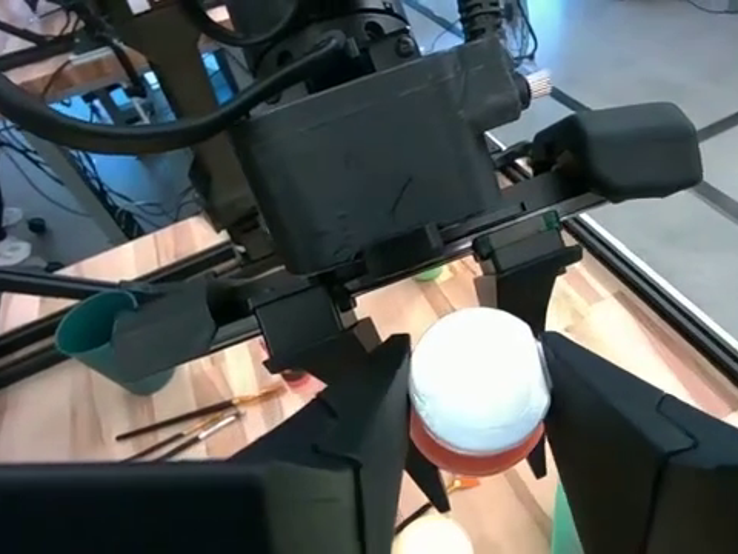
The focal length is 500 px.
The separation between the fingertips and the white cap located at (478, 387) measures 1.7 cm.
